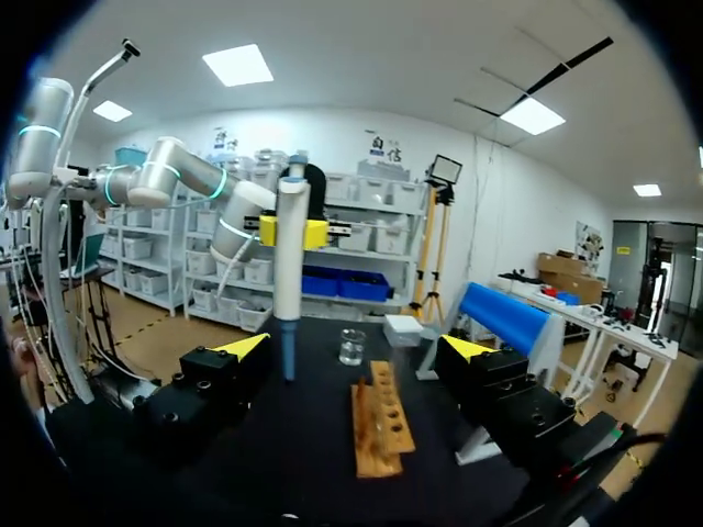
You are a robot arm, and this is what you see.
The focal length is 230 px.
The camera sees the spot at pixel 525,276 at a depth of 106 inches.
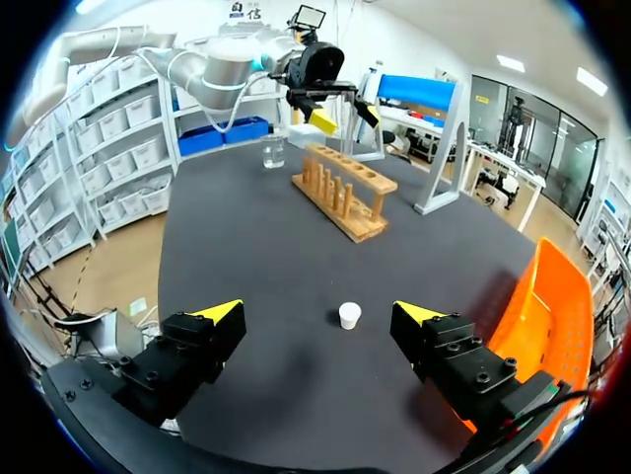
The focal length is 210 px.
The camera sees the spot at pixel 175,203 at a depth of 16 inches.
